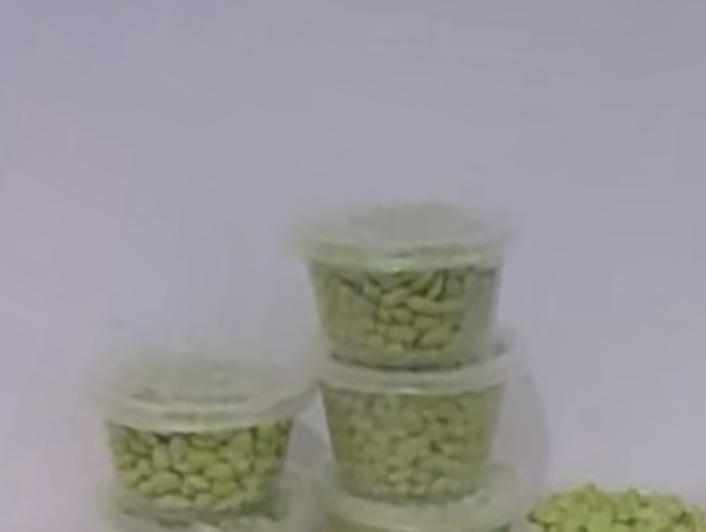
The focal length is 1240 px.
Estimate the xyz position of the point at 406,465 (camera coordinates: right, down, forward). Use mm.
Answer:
(27, 101, 628)

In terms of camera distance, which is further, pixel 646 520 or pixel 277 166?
pixel 277 166

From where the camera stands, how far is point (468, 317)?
0.610 meters

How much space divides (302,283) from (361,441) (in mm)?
87

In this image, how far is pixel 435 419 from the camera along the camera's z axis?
0.615 meters

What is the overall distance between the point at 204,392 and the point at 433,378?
0.114 m

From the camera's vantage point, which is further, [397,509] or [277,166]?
[277,166]

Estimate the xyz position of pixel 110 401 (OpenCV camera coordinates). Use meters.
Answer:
(-0.118, 0.066, 0.611)

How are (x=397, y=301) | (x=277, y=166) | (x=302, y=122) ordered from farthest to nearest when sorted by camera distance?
(x=277, y=166)
(x=302, y=122)
(x=397, y=301)

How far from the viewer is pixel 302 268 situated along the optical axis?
622 millimetres

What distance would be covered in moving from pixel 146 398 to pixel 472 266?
0.168 meters

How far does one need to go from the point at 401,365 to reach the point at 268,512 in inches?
4.27

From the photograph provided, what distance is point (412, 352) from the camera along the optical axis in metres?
0.614

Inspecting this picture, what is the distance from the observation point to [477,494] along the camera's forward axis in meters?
0.641

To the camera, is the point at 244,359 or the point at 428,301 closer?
the point at 428,301

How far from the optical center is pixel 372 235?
588mm

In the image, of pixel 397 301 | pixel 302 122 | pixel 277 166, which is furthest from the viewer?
pixel 277 166

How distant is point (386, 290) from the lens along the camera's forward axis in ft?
1.914

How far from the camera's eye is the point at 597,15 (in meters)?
0.314

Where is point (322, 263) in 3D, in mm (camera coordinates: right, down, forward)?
(-14, -1, 601)

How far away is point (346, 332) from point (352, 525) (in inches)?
3.97

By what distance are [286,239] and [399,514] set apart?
151 mm

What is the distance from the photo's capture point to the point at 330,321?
62.0cm
